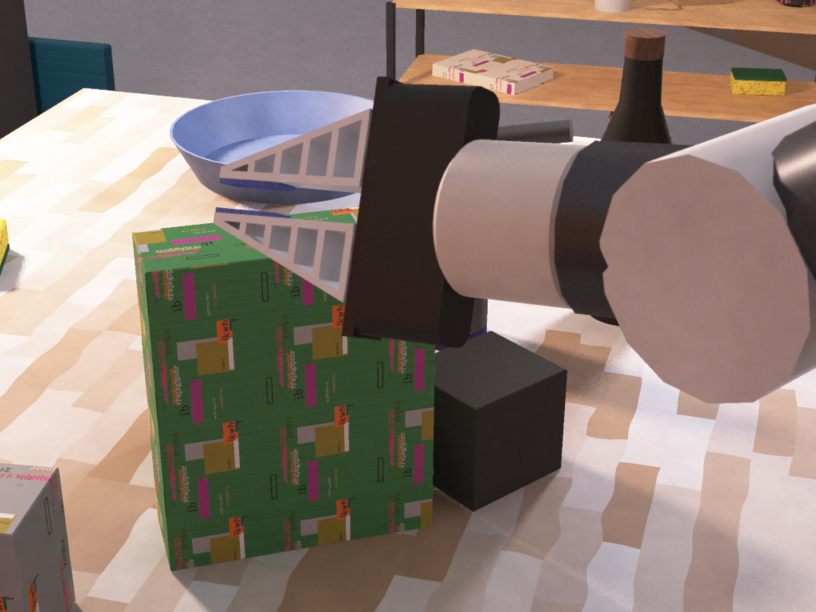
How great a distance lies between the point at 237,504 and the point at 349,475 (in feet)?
0.225

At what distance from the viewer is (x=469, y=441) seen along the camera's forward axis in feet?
2.817

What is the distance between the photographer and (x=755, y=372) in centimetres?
43.7

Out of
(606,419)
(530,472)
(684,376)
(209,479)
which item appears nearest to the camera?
(684,376)

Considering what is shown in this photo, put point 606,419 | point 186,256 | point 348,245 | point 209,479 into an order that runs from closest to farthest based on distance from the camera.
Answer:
point 348,245 → point 186,256 → point 209,479 → point 606,419

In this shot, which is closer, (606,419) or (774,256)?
(774,256)

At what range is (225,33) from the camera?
187.55 inches

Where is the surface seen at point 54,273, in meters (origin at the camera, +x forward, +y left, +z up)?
(1.192, 0.304, 0.028)

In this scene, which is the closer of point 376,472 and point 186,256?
point 186,256

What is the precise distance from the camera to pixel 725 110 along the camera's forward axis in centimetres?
248.6

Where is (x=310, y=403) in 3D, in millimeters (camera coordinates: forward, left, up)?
(799, 56, -56)

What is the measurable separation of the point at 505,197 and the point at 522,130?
858 millimetres

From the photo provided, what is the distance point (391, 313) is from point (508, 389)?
342 millimetres

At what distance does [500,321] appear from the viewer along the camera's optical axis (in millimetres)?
1116

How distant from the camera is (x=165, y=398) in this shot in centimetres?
77.0

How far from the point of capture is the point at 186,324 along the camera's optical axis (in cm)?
75.4

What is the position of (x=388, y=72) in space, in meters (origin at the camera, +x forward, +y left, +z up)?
(2.560, 0.036, 0.430)

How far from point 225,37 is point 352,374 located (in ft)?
13.408

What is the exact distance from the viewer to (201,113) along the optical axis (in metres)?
1.456

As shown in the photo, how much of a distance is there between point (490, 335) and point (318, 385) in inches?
6.85

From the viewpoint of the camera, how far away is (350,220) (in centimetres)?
79.9

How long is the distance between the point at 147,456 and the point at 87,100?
790 mm
